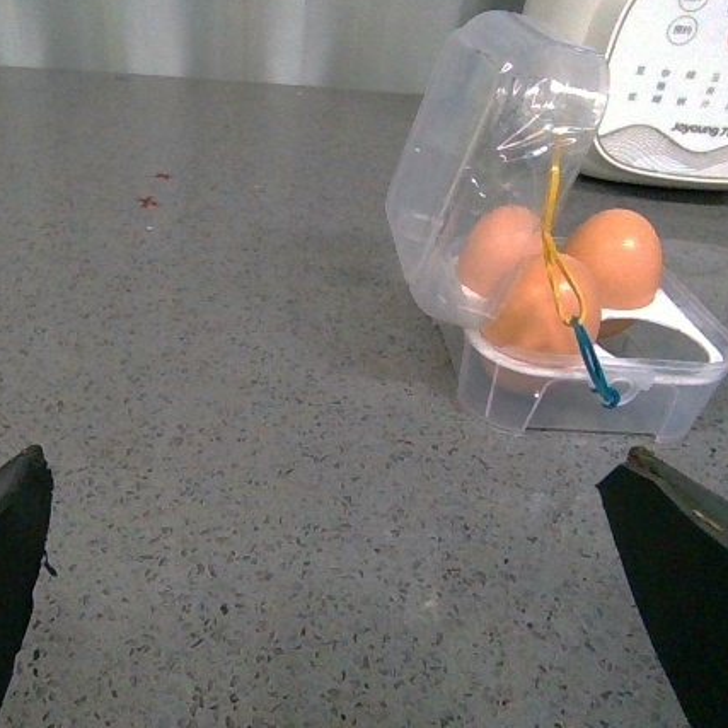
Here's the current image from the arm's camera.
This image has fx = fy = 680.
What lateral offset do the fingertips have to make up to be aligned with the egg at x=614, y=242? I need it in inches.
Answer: 5.4 right
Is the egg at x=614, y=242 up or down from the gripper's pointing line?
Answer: down
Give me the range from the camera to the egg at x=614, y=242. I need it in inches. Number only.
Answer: 11.2
